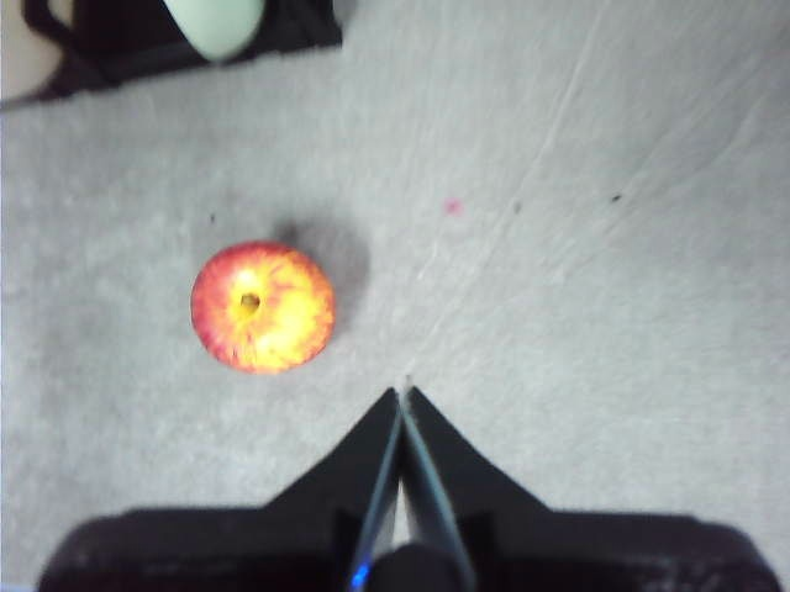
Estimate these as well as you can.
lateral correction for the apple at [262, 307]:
Left
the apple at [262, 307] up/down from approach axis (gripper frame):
4.0 cm down
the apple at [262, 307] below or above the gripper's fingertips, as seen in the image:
Above
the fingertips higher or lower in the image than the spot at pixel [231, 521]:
Higher
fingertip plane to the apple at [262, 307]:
15.5 cm
